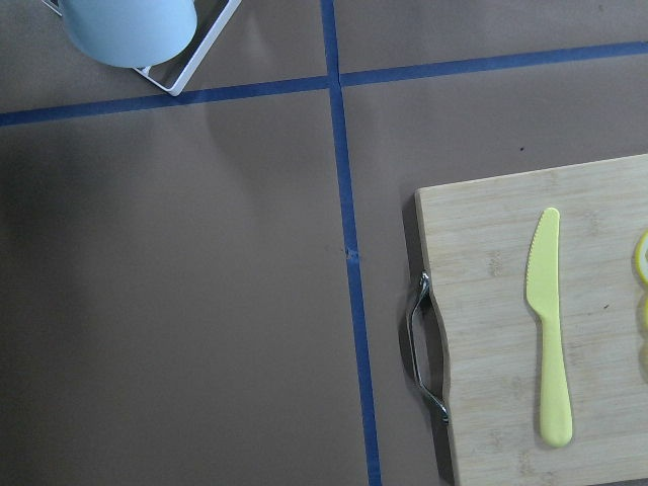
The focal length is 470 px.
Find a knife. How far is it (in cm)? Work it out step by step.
Location: (543, 298)
Edges: (540, 218), (554, 447)
Span in pixels = √((554 - 540)² + (447 - 218)²) = 229 px
Physical span ≈ 17.1 cm
Distance = focal length · physical span / span in pixels = 470 · 17.1 / 229 = 35.1 cm
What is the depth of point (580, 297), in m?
0.348
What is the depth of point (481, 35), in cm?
35.9
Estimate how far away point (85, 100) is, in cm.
36.8
